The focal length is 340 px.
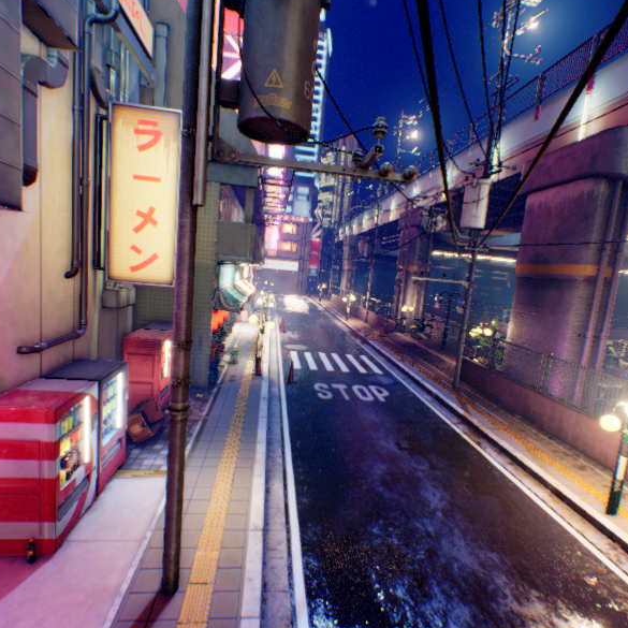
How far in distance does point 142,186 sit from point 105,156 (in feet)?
3.95

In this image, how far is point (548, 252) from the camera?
12.7 m

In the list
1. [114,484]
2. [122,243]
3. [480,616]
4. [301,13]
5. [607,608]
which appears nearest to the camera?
[301,13]

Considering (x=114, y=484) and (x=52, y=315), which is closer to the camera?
(x=52, y=315)

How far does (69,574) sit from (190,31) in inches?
258

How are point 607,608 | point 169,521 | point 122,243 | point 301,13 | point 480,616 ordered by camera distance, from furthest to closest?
point 122,243, point 607,608, point 480,616, point 169,521, point 301,13

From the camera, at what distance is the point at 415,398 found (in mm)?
12754

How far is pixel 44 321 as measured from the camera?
5442mm

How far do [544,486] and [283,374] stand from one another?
9.17 m

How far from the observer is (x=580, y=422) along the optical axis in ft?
30.1

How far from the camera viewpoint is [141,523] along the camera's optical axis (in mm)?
5339

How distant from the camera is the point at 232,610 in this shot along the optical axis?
4.15 meters

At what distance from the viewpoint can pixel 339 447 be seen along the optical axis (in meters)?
8.69

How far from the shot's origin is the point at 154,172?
6.64 meters

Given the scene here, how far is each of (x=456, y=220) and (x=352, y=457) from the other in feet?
31.9

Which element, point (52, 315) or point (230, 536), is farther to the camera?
point (52, 315)

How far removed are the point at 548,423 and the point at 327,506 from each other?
24.9 feet

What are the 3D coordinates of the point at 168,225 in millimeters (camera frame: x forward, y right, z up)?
(6799, -2918, 1758)

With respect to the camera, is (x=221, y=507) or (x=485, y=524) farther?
(x=485, y=524)

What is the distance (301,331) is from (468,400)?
13.7 metres

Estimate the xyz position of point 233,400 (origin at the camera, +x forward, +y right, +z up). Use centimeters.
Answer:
(1041, -245, -264)

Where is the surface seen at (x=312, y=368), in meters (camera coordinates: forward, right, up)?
(15.36, -0.06, -2.44)

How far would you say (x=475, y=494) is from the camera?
7.30 metres
